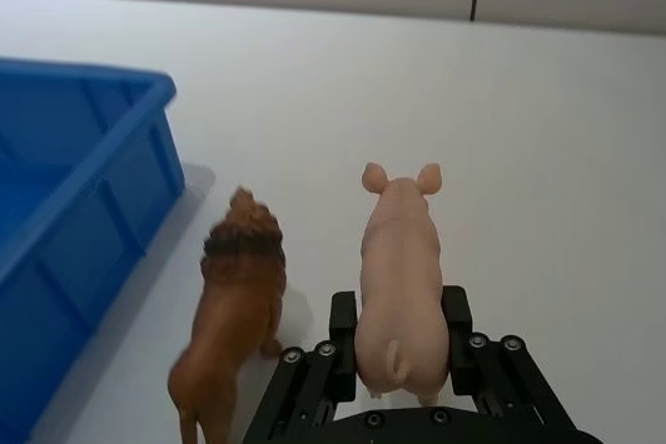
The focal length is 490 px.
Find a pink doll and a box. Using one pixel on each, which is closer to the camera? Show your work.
Pink doll: pixel (399, 250), depth ~ 16.6 cm
Box: pixel (75, 88), depth ~ 27.1 cm
Depths: 16.6 < 27.1
Answer: pink doll
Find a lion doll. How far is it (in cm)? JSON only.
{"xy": [237, 304], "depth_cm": 18.6}
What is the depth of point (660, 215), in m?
0.297
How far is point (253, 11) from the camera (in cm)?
49.0
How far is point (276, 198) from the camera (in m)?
0.302
